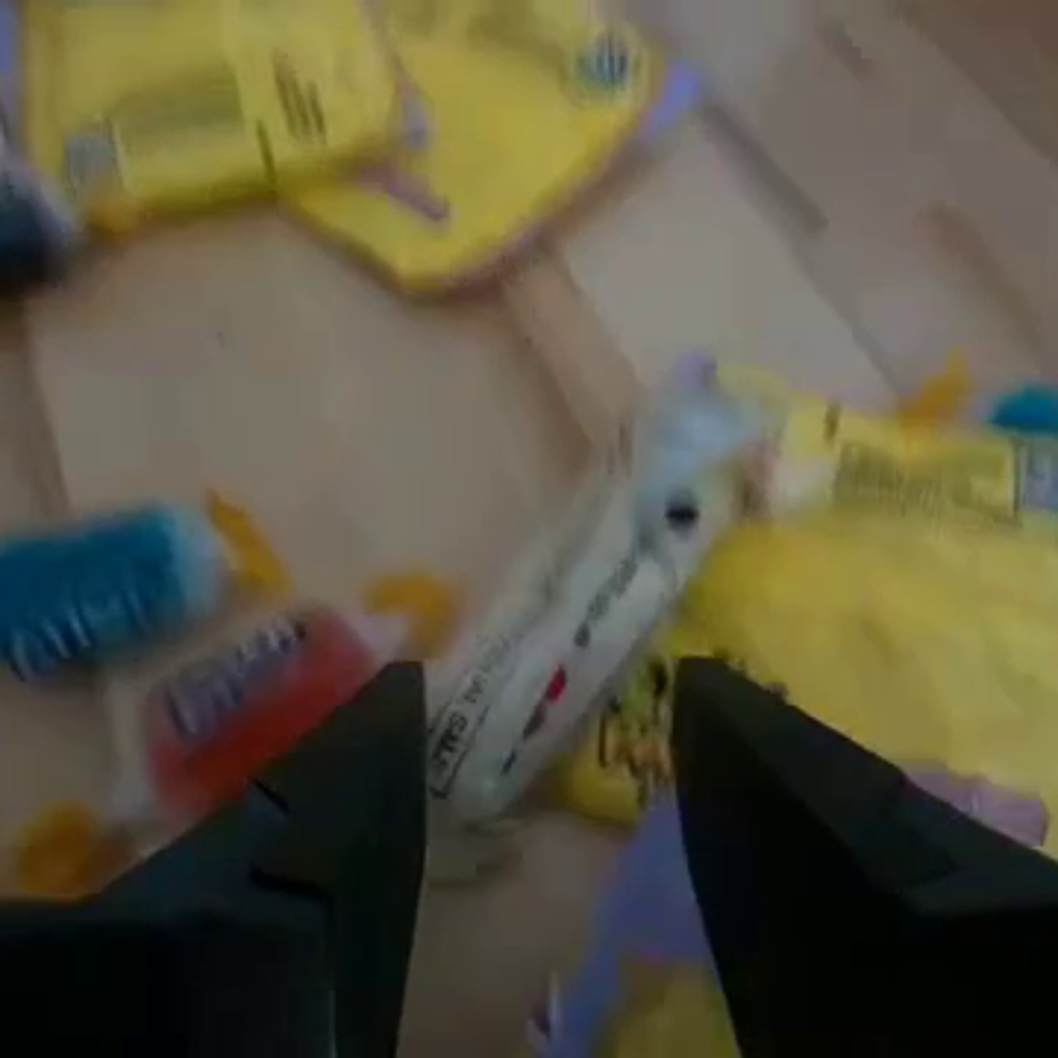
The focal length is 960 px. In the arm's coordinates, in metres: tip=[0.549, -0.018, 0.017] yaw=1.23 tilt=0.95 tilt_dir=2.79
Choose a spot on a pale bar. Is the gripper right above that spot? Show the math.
Pale bar: at (583, 624)
Going straight down, the gripper lands at: (523, 723)
Offset right in the picture: about 0.008 m
Offset up in the picture: about 0.011 m
Picture right, in the arm's axes = (cos(yaw), sin(yaw)) = (cos(1.23), sin(1.23)) = (0.334, 0.942)
Picture up, in the arm's axes = (-sin(yaw), cos(yaw)) = (-0.942, 0.334)
Move = offset right * picture right + offset up * picture up = 0.008 * (0.334, 0.942) + 0.011 * (-0.942, 0.334) = (-0.008, 0.011) m
Target = tip + move = (0.549, -0.018) + (-0.008, 0.011) = (0.541, -0.007) m
Length of the move = sqrt((-0.008)^2 + 0.011^2) = 0.014 m
Lined up (within 0.02 m)? 0.014 < 0.02, so yes
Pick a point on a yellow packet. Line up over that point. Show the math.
Yellow packet: at (930, 636)
Going straight down, the gripper lands at: (523, 723)
Offset right in the picture: about 0.054 m
Offset up in the picture: about 0.013 m
Picture right, in the arm's axes = (cos(yaw), sin(yaw)) = (cos(1.23), sin(1.23)) = (0.334, 0.942)
Picture up, in the arm's axes = (-sin(yaw), cos(yaw)) = (-0.942, 0.334)
Move = offset right * picture right + offset up * picture up = 0.054 * (0.334, 0.942) + 0.013 * (-0.942, 0.334) = (0.006, 0.055) m
Target = tip + move = (0.549, -0.018) + (0.006, 0.055) = (0.555, 0.037) m
Length of the move = sqrt(0.006^2 + 0.055^2) = 0.055 m
Already lined up (within 0.02 m)? 0.055 >= 0.02, so no
